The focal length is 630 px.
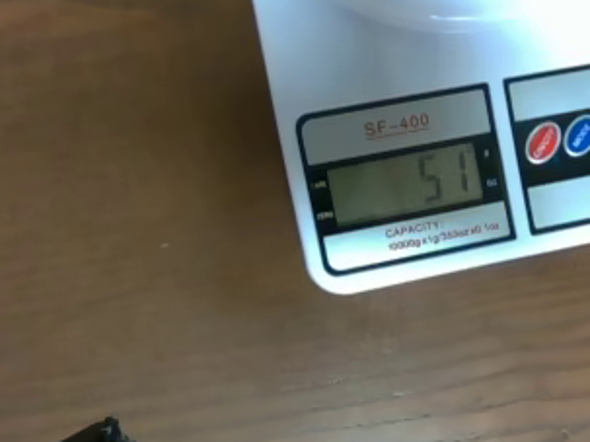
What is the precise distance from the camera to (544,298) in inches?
8.77

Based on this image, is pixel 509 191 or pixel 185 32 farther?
pixel 185 32

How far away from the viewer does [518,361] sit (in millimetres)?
221

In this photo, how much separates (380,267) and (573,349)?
80 mm

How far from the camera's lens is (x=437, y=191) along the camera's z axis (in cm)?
21.3

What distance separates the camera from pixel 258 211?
0.770ft

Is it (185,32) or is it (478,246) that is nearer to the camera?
(478,246)

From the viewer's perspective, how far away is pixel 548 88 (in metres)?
0.211

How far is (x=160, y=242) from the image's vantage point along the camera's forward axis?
23.6 cm

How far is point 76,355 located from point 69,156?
0.229ft

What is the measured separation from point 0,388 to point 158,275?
0.064m

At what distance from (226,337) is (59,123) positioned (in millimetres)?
97

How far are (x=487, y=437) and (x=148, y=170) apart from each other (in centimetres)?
15.5

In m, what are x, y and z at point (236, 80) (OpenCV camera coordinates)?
(-0.020, -0.051, 0.241)

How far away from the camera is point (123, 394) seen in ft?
0.755

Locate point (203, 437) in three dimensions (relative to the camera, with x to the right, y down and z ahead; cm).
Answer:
(-3.1, 7.6, 22.6)

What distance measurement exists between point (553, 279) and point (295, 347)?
9.9 centimetres

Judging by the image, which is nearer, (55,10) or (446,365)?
(446,365)

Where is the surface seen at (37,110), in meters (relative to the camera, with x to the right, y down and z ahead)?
(-0.089, -0.039, 0.245)

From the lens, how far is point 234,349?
22.9 centimetres

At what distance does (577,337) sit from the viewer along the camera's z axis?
0.220m
